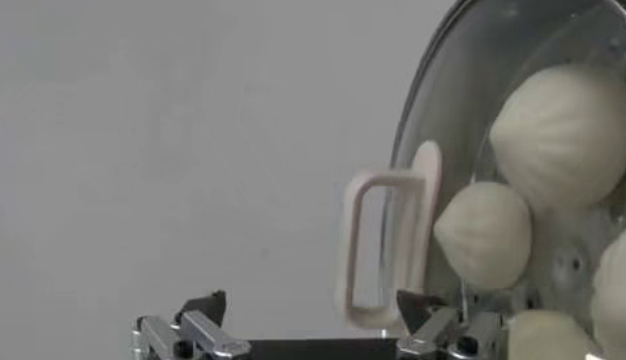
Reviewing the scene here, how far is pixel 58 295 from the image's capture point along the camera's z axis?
51.2 centimetres

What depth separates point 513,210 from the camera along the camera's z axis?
0.29 m

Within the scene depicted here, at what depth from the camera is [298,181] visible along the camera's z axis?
1.761 feet

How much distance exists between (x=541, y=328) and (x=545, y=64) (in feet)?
0.52

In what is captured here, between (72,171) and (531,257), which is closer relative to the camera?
(531,257)

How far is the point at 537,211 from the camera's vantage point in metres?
0.28

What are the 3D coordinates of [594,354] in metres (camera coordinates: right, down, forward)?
(0.139, 0.086, 0.215)

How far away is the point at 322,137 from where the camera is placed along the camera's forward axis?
21.15 inches

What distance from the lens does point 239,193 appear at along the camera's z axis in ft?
1.74

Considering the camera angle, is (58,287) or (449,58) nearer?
(449,58)

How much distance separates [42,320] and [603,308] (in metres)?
0.58

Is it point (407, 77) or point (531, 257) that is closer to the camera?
point (531, 257)

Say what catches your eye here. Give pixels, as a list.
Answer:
- round clear glass cover (547,33)

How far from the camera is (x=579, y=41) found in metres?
0.25

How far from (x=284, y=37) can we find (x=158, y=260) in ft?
1.04

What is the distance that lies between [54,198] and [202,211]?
0.18 meters

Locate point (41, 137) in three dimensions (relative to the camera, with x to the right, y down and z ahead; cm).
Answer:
(-32.8, -5.1, 49.9)

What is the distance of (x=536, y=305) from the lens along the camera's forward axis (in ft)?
0.90
